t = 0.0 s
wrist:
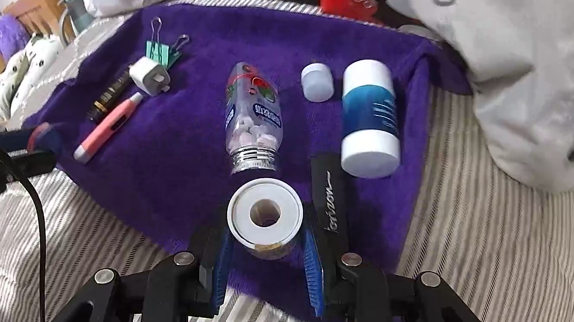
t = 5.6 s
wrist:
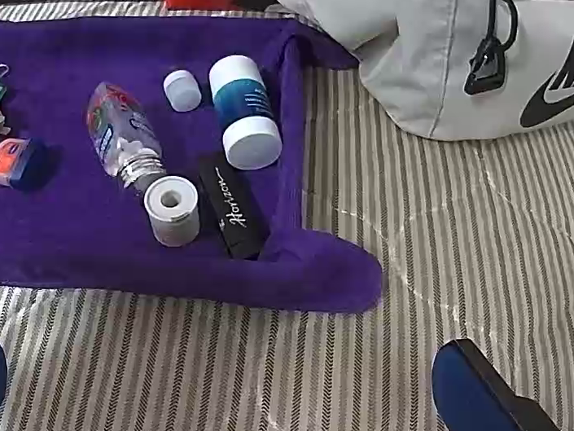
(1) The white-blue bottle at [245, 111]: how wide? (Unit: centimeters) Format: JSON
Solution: {"answer_cm": 3.4}
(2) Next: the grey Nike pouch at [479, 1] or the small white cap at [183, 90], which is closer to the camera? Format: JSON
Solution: {"answer": "grey Nike pouch"}
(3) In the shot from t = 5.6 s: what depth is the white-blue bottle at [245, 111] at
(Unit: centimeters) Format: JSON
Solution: {"answer_cm": 30.6}
